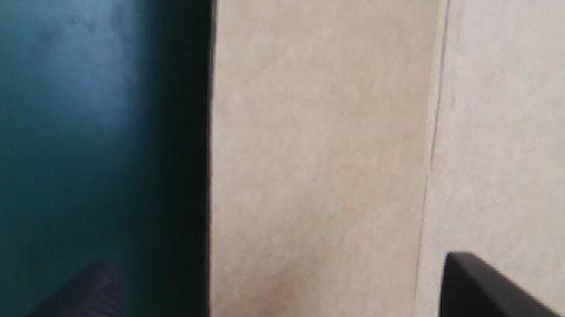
does the tool need to go right to center on the teal-green cover @ (20, 70)
A: Yes
B: No
B
What's the remaining forward stroke to the teal-green cover @ (20, 70)?
A: 4.4 centimeters
B: 7.5 centimeters
C: 1.5 centimeters
D: 2.6 centimeters
A
Looking through the gripper camera, what's the vertical distance between the gripper's aim line and the teal-green cover @ (20, 70)?
A: 3.8 centimeters up
B: 3.8 centimeters down
A
